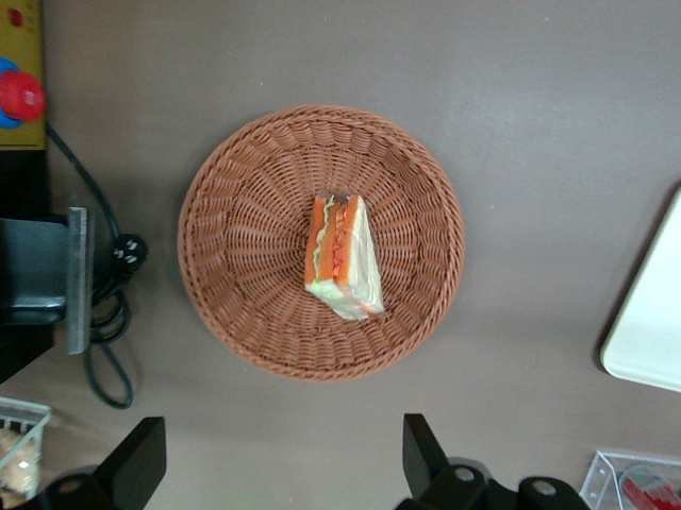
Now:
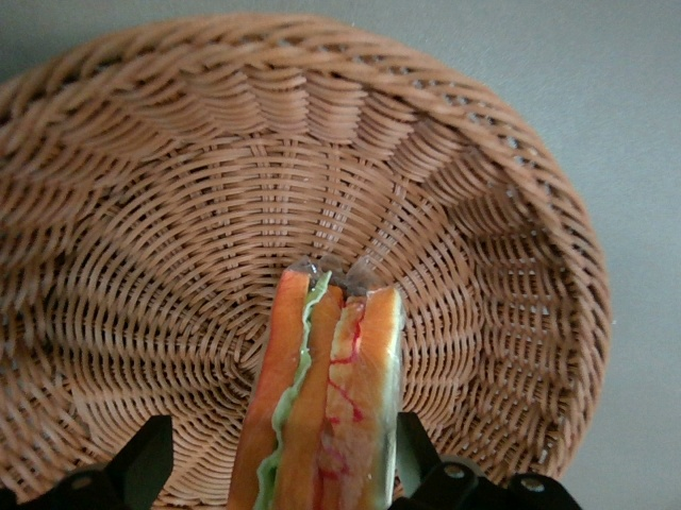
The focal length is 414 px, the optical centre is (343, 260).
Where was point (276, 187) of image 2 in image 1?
[307, 167]
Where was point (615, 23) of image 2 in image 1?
[438, 69]
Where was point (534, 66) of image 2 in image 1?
[407, 94]
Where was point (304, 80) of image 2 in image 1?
[308, 124]
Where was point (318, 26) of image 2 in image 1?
[308, 106]
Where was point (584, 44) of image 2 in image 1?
[427, 80]
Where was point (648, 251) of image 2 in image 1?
[497, 166]
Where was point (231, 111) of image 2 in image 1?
[285, 140]
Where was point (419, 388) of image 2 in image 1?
[391, 251]
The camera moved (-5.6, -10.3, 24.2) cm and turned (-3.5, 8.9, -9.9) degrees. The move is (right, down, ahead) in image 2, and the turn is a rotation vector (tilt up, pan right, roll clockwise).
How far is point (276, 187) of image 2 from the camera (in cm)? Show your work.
In image 1: (307, 167)
Lens distortion: small
Corrected for the turn = (307, 167) rotated by (3.5, -8.9, 9.9) degrees = (260, 127)
Parallax in y = 127 − 187 = -60 px
Pixels from centre = 127 − 260 = -133 px
Depth = (focal length × move down − pixels from centre × move ahead) ÷ parallax = (414 × (-10.3) − (-133) × 24.2) ÷ (-60) = (-4264.2 − (-3218.6)) ÷ (-60) = -1045.6 ÷ (-60) = 17.4 cm
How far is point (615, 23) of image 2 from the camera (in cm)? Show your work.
In image 1: (438, 69)
Lens distortion: small
Corrected for the turn = (438, 69) rotated by (3.5, -8.9, 9.9) degrees = (407, 58)
Parallax in x = 407 − 615 = -208 px
Pixels from centre = 407 − 343 = 64 px
Depth = (focal length × move right − pixels from centre × move ahead) ÷ parallax = (414 × (-5.6) − 64 × 24.2) ÷ (-208) = (-2318.4 − 1548.8) ÷ (-208) = -3867.2 ÷ (-208) = 18.6 cm
